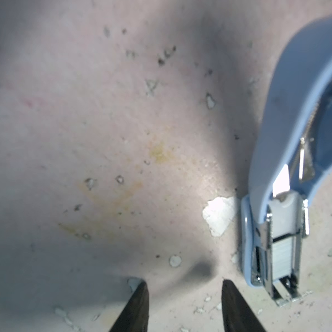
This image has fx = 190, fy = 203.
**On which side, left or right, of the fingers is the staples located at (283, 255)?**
right

